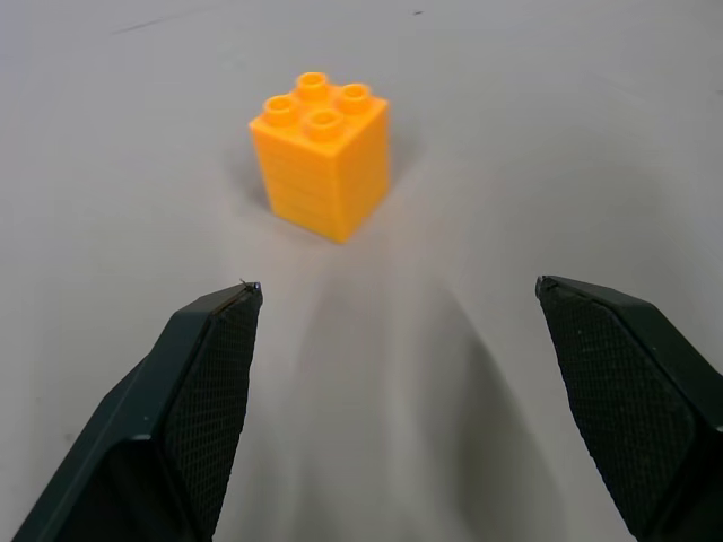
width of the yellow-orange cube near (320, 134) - 4.3 centimetres
